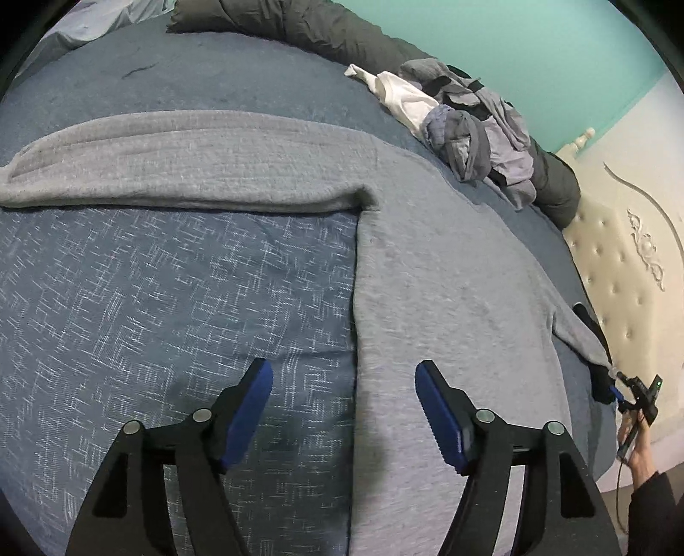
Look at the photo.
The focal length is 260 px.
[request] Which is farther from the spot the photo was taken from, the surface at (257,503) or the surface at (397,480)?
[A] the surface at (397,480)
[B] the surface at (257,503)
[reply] [A]
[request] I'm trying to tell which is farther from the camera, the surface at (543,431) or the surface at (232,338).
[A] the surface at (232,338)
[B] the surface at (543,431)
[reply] [A]
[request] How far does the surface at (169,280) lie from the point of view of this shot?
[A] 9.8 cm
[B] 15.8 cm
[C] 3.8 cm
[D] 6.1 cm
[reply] [B]
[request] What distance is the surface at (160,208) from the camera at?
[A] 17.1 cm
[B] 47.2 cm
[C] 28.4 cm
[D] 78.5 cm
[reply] [A]
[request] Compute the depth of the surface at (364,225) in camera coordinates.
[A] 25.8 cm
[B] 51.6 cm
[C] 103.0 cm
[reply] [A]
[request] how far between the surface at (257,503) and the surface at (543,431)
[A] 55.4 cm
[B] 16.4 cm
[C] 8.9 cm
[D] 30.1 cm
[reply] [B]
